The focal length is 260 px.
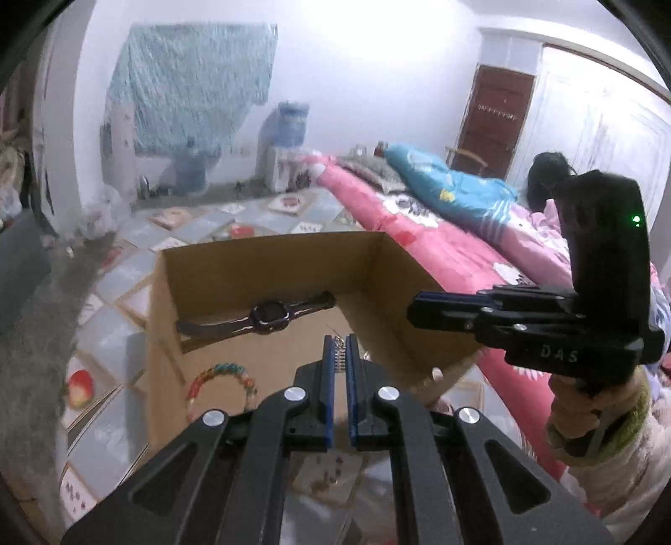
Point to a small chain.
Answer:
[341, 356]

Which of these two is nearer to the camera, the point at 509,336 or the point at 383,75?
the point at 509,336

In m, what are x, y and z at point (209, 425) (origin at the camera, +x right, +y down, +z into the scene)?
(-0.037, 0.041, 0.060)

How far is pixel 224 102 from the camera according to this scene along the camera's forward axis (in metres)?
1.465

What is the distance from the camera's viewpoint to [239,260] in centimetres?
29.0

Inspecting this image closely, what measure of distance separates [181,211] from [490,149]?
2913mm

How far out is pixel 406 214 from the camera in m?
0.645

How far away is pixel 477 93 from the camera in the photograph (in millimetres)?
2007

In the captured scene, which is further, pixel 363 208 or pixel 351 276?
pixel 363 208

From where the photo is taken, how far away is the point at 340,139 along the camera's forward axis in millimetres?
2020

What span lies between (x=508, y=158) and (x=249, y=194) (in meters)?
2.547

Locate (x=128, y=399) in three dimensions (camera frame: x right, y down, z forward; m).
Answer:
(-0.231, 0.130, 0.195)

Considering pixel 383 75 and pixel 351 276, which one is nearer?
pixel 351 276

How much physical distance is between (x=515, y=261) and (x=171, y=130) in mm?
2198

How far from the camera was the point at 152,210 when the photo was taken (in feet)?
1.648

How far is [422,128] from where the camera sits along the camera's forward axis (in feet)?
7.328

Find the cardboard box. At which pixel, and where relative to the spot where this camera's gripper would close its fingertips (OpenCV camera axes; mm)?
[269,256], offset (-80, -67, 175)

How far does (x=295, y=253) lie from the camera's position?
0.318 metres

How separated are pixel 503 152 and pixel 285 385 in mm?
2949
